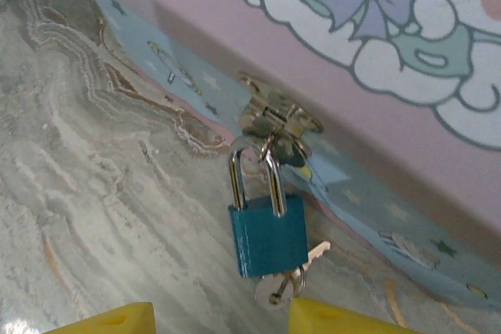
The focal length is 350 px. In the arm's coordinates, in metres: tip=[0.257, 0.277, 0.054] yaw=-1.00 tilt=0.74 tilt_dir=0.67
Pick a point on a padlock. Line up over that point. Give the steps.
Padlock: pixel (268, 236)
Going straight down, the gripper lands at: (231, 308)
Error right in the image ≈ 0.014 m
Error up in the image ≈ 0.024 m
Image right, in the arm's axes = (cos(yaw), sin(yaw)) = (cos(-1.00), sin(-1.00)) = (0.540, -0.841)
Image up, in the arm's axes = (-sin(yaw), cos(yaw)) = (0.841, 0.540)
Move = error right · image right + error up · image up = 0.014 · (0.540, -0.841) + 0.024 · (0.841, 0.540) = (0.028, 0.001) m
Target = tip + move = (0.257, 0.277) + (0.028, 0.001) = (0.285, 0.278) m
Distance to move = √(0.028² + 0.001²) = 0.028 m
Lined up before the move (within 0.02 m)? 0.028 ≥ 0.02, so no
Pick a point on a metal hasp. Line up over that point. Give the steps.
Metal hasp: pixel (277, 121)
Going straight down, the gripper lands at: (231, 308)
Error right in the image ≈ 0.016 m
Error up in the image ≈ 0.047 m
Image right, in the arm's axes = (cos(yaw), sin(yaw)) = (cos(-1.00), sin(-1.00)) = (0.540, -0.841)
Image up, in the arm's axes = (-sin(yaw), cos(yaw)) = (0.841, 0.540)
Move = error right · image right + error up · image up = 0.016 · (0.540, -0.841) + 0.047 · (0.841, 0.540) = (0.048, 0.012) m
Target = tip + move = (0.257, 0.277) + (0.048, 0.012) = (0.305, 0.289) m
Distance to move = √(0.048² + 0.012²) = 0.049 m
Lined up before the move (within 0.02 m)? 0.049 ≥ 0.02, so no
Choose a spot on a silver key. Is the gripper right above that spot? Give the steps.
Silver key: pixel (286, 284)
Going straight down, the gripper lands at: (231, 308)
Error right in the image ≈ 0.020 m
Error up in the image ≈ 0.009 m
Image right, in the arm's axes = (cos(yaw), sin(yaw)) = (cos(-1.00), sin(-1.00)) = (0.540, -0.841)
Image up, in the arm's axes = (-sin(yaw), cos(yaw)) = (0.841, 0.540)
Move = error right · image right + error up · image up = 0.020 · (0.540, -0.841) + 0.009 · (0.841, 0.540) = (0.018, -0.012) m
Target = tip + move = (0.257, 0.277) + (0.018, -0.012) = (0.275, 0.265) m
Distance to move = √(0.018² + (-0.012)²) = 0.022 m
Lined up (within 0.02 m)? 0.022 ≥ 0.02, so no
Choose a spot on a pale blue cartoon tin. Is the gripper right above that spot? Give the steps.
Pale blue cartoon tin: pixel (394, 52)
Going straight down, the gripper lands at: (231, 308)
Error right in the image ≈ 0.036 m
Error up in the image ≈ 0.049 m
Image right, in the arm's axes = (cos(yaw), sin(yaw)) = (cos(-1.00), sin(-1.00)) = (0.540, -0.841)
Image up, in the arm's axes = (-sin(yaw), cos(yaw)) = (0.841, 0.540)
Move = error right · image right + error up · image up = 0.036 · (0.540, -0.841) + 0.049 · (0.841, 0.540) = (0.061, -0.004) m
Target = tip + move = (0.257, 0.277) + (0.061, -0.004) = (0.318, 0.273) m
Distance to move = √(0.061² + (-0.004)²) = 0.061 m
Lined up (within 0.02 m)? 0.061 ≥ 0.02, so no
